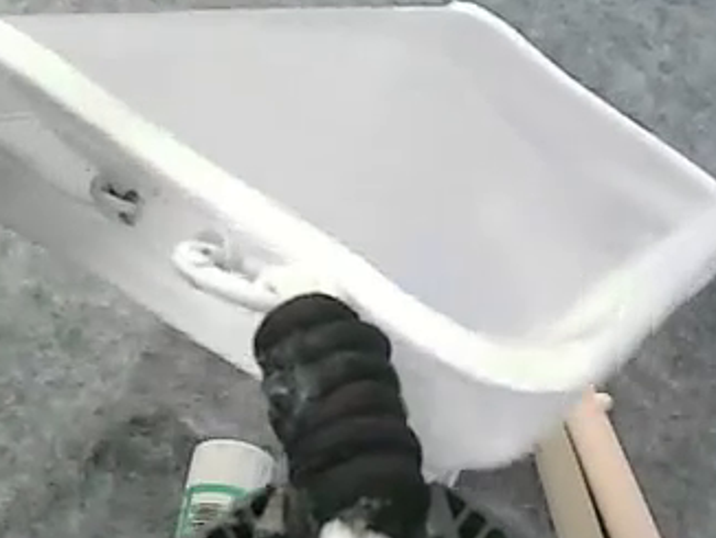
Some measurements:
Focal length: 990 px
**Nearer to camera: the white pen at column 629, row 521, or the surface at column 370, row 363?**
The surface at column 370, row 363

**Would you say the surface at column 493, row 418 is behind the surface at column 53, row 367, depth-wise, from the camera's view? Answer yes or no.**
No

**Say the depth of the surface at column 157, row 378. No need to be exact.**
27 cm

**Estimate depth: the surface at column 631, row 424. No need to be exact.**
27 cm

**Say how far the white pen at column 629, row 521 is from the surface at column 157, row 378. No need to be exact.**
13 cm

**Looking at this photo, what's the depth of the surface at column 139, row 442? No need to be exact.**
26 cm

